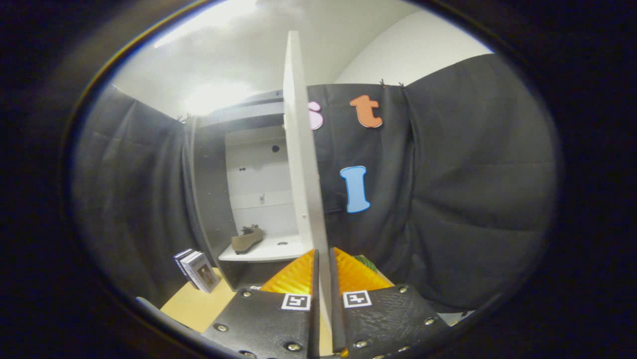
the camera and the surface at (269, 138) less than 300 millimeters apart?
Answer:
no
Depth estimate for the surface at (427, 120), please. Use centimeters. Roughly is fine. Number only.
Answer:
70
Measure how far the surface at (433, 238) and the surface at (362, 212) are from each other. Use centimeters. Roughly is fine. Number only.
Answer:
47
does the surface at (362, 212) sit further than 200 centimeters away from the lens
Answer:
no
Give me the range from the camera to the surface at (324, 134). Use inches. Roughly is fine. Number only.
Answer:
35
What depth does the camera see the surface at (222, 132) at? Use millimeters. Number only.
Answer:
632
